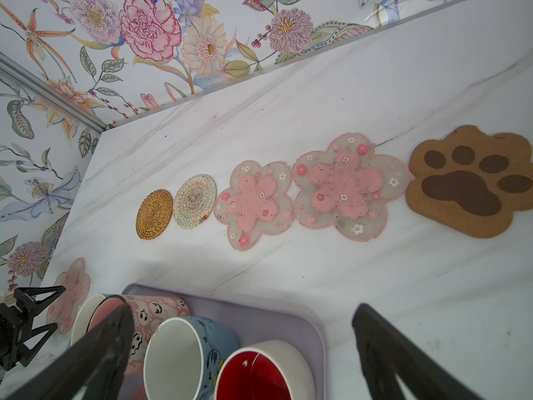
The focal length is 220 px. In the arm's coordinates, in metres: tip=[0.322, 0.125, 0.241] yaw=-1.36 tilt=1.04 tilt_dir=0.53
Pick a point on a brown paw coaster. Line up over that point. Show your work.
Brown paw coaster: at (479, 179)
Where the gripper would land: (326, 316)
Gap right in the image: about 0.187 m
Gap up in the image: about 0.124 m
Image right, in the arm's axes = (cos(yaw), sin(yaw)) = (cos(-1.36), sin(-1.36)) = (0.209, -0.978)
Image up, in the arm's axes = (-sin(yaw), cos(yaw)) = (0.978, 0.209)
Move = gap right * image right + gap up * image up = 0.187 * (0.209, -0.978) + 0.124 * (0.978, 0.209) = (0.160, -0.157) m
Target = tip + move = (0.322, 0.125) + (0.160, -0.157) = (0.482, -0.032) m
Distance to move = sqrt(0.160^2 + (-0.157)^2) = 0.224 m
Lined up before moving (within 0.02 m)? 0.224 >= 0.02, so no
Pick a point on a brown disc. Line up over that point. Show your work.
Brown disc: at (157, 207)
Where the gripper would land: (326, 316)
Gap right in the image: about -0.325 m
Gap up in the image: about 0.202 m
Image right, in the arm's axes = (cos(yaw), sin(yaw)) = (cos(-1.36), sin(-1.36)) = (0.209, -0.978)
Image up, in the arm's axes = (-sin(yaw), cos(yaw)) = (0.978, 0.209)
Move = gap right * image right + gap up * image up = -0.325 * (0.209, -0.978) + 0.202 * (0.978, 0.209) = (0.130, 0.360) m
Target = tip + move = (0.322, 0.125) + (0.130, 0.360) = (0.452, 0.485) m
Distance to move = sqrt(0.130^2 + 0.360^2) = 0.383 m
Lined up before moving (within 0.02 m)? 0.383 >= 0.02, so no
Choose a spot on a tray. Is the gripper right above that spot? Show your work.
Tray: at (257, 324)
Where the gripper would land: (326, 316)
Gap right in the image: about -0.091 m
Gap up in the image: about -0.008 m
Image right, in the arm's axes = (cos(yaw), sin(yaw)) = (cos(-1.36), sin(-1.36)) = (0.209, -0.978)
Image up, in the arm's axes = (-sin(yaw), cos(yaw)) = (0.978, 0.209)
Move = gap right * image right + gap up * image up = -0.091 * (0.209, -0.978) + (-0.008) * (0.978, 0.209) = (-0.027, 0.087) m
Target = tip + move = (0.322, 0.125) + (-0.027, 0.087) = (0.295, 0.212) m
Distance to move = sqrt((-0.027)^2 + 0.087^2) = 0.091 m
Lined up (within 0.02 m)? 0.091 >= 0.02, so no
